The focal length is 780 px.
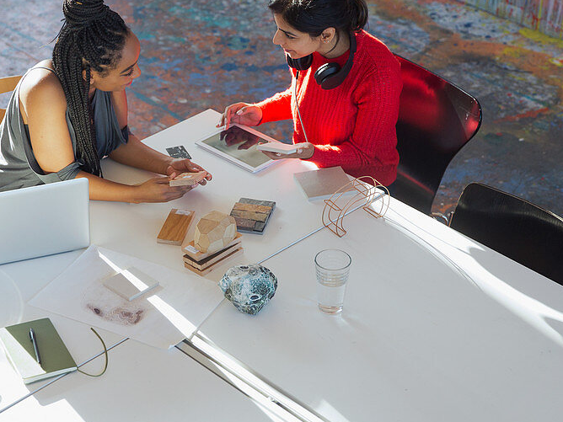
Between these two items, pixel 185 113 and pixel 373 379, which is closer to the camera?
pixel 373 379

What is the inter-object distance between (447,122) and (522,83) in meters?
2.30

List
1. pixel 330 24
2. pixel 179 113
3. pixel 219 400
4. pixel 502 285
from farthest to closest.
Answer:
pixel 179 113 → pixel 330 24 → pixel 502 285 → pixel 219 400

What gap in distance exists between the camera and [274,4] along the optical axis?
2.60 metres

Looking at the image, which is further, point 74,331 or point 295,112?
point 295,112

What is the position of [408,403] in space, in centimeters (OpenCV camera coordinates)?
(28, 43, 174)

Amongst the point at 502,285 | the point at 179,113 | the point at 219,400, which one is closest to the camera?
the point at 219,400

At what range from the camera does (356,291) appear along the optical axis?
2057mm

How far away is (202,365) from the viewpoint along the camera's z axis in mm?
1816

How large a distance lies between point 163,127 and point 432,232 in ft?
7.38

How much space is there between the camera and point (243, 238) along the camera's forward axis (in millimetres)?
2237

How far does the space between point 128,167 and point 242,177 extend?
0.39 meters

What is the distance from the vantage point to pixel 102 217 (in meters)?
2.31

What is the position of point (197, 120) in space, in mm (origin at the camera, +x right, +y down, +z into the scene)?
(-306, -331, 2832)

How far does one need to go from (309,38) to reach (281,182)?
0.49m

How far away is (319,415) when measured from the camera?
1.70 m

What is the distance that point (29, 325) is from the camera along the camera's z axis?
1875mm

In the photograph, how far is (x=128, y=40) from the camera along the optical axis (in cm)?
236

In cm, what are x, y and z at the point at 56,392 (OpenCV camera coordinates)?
(-51, 41, 173)

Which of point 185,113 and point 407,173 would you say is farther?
point 185,113

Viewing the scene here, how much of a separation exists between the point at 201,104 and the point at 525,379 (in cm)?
298

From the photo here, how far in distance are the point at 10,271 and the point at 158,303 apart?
0.44m

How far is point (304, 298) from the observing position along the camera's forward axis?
202 centimetres
